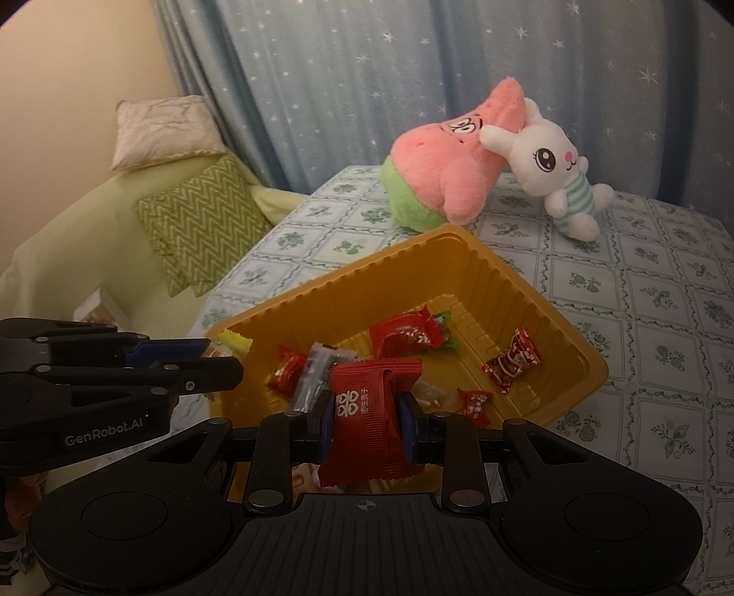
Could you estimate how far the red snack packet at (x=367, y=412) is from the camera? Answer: 126mm.
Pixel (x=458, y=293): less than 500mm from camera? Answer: Yes.
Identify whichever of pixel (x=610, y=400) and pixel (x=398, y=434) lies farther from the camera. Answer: Pixel (x=610, y=400).
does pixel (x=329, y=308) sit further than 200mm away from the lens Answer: Yes.
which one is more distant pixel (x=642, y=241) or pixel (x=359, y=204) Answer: Pixel (x=359, y=204).
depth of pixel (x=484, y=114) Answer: 360mm.
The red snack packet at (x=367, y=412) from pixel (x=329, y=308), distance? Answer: 205mm.
